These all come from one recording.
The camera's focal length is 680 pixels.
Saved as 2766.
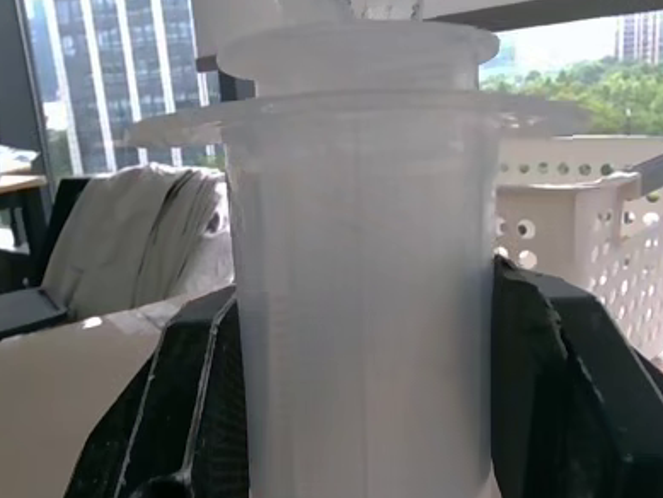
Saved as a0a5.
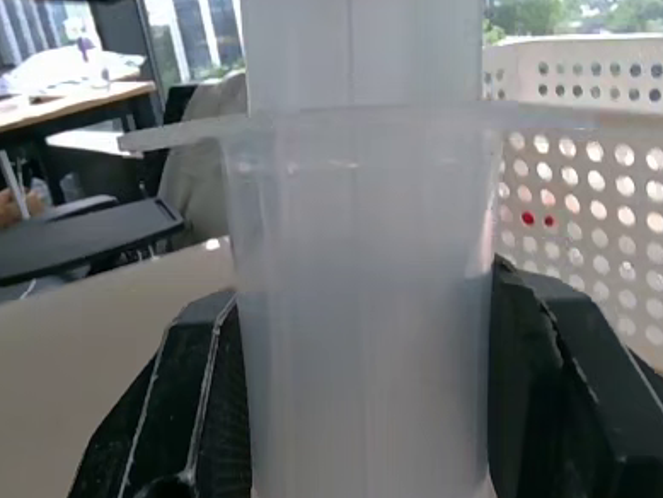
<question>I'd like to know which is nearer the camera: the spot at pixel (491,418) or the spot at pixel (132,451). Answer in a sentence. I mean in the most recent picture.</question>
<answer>It's the spot at pixel (132,451).</answer>
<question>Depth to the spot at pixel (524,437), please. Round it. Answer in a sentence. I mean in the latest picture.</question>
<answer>I'd estimate 7 cm.</answer>
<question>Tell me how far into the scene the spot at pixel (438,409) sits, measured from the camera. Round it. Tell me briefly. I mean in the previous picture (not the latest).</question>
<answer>Roughly 9 cm.</answer>
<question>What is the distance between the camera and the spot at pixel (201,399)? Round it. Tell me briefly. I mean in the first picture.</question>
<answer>Around 7 cm.</answer>
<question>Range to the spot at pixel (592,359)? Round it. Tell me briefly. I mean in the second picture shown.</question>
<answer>Somewhere near 7 cm.</answer>
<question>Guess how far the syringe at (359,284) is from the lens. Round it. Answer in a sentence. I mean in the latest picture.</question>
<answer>Its depth is about 8 cm.</answer>
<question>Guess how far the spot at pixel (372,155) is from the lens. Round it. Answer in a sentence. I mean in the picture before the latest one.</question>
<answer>The spot at pixel (372,155) sits about 8 cm away.</answer>
